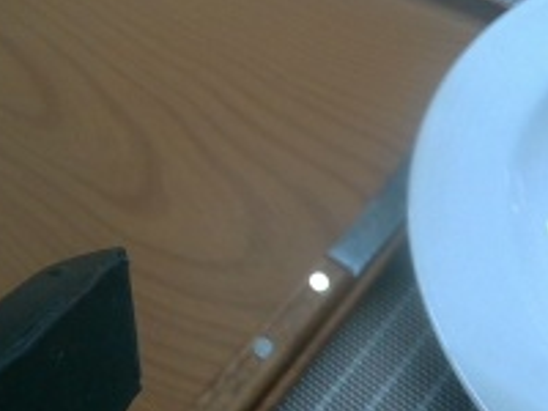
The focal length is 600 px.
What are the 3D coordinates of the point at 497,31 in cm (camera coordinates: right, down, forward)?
(7.7, -6.0, 20.0)

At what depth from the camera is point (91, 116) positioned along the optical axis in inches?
10.83

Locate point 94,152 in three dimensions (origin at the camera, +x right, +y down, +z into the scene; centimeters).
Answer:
(-7.3, -2.2, 26.3)

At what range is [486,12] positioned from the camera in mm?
242

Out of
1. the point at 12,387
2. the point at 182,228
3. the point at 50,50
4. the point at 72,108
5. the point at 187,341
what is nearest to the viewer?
the point at 12,387

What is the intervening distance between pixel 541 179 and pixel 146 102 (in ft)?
0.553

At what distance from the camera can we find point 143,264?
226 mm

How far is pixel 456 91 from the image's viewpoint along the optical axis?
0.191 m

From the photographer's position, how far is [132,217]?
23.9 cm

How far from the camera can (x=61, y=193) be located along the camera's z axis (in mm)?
256

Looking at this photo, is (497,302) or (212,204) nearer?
(497,302)

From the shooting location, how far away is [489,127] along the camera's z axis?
0.185 metres

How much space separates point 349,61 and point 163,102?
82mm

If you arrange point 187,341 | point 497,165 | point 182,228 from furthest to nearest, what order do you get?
point 182,228, point 187,341, point 497,165

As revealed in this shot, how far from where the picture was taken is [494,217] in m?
0.171

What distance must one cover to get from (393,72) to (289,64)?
0.150ft

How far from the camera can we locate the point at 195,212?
23.3cm

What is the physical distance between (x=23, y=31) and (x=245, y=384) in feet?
0.735

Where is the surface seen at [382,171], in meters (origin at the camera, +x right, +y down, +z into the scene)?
(0.041, -0.013, 0.221)

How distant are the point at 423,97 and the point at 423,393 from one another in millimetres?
117

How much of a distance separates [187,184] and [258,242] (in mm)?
41

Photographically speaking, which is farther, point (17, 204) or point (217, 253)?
point (17, 204)
